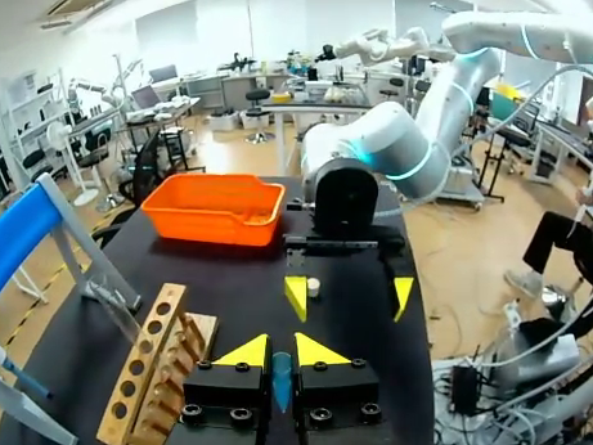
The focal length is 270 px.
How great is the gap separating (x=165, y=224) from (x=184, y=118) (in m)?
4.818

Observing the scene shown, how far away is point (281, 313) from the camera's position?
0.412m

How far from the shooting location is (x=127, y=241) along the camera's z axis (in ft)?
1.842

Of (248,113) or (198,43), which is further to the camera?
(198,43)

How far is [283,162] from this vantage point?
1906mm

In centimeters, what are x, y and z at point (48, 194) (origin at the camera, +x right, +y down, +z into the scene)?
(-35.0, -4.5, 26.7)

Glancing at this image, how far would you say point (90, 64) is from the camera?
3468 millimetres

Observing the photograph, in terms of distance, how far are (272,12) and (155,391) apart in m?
5.403

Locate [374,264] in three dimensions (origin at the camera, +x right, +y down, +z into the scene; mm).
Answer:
(147, 77, 493)

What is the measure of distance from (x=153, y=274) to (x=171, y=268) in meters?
0.040

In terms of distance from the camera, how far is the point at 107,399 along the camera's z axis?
0.869 ft

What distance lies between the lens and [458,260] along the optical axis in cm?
152.2

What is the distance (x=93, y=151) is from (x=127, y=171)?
1.739 feet

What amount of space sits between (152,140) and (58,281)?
4.720ft

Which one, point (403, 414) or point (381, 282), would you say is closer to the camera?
point (403, 414)

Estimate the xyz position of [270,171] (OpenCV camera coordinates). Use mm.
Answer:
(-234, -471, 2492)

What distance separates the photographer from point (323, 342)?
1.205ft

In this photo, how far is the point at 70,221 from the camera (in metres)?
0.300

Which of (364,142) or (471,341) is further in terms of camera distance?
(471,341)

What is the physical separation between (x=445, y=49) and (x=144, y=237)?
2.082 meters

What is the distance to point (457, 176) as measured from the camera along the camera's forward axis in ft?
6.138

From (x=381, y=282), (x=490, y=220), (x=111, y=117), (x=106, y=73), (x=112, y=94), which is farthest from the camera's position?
(x=106, y=73)

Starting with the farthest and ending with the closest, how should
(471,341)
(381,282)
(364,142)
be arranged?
(471,341) > (381,282) > (364,142)
